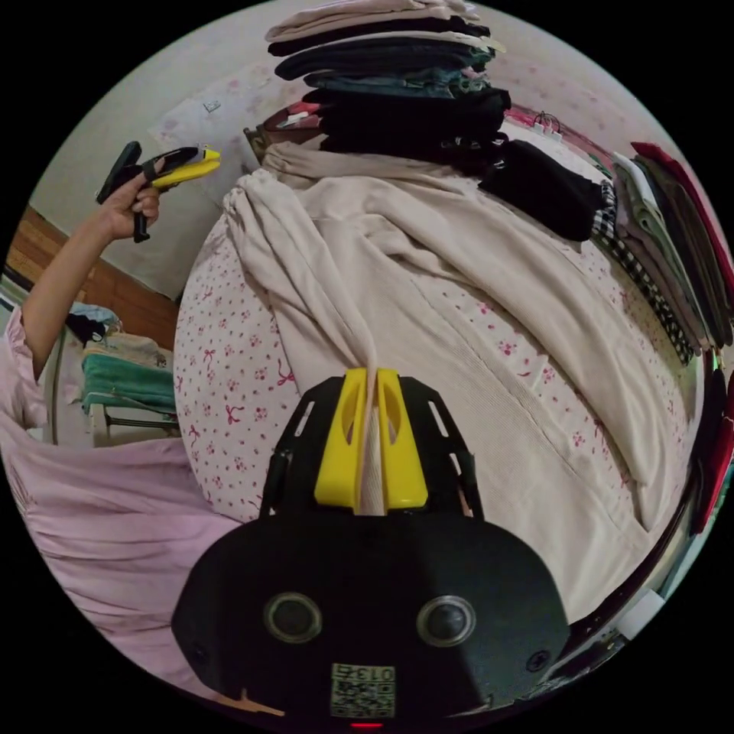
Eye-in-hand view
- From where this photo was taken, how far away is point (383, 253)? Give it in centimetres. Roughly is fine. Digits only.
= 23
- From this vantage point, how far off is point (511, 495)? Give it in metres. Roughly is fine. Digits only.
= 0.17
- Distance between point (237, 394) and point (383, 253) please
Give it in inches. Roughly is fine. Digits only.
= 10
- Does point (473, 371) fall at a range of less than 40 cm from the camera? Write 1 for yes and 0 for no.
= 1
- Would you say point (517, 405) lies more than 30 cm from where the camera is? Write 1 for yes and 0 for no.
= 0
